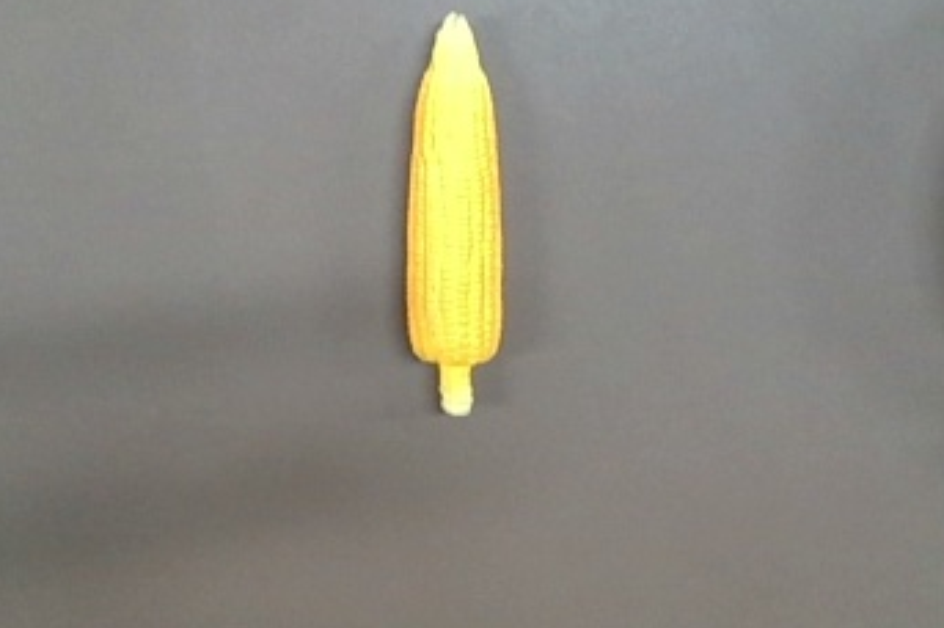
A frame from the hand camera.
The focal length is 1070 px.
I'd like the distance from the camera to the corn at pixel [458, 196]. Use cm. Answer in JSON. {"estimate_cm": 53.4}
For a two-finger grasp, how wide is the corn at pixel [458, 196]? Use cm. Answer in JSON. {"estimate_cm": 4.6}
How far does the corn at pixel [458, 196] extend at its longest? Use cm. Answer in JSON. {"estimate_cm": 20.9}
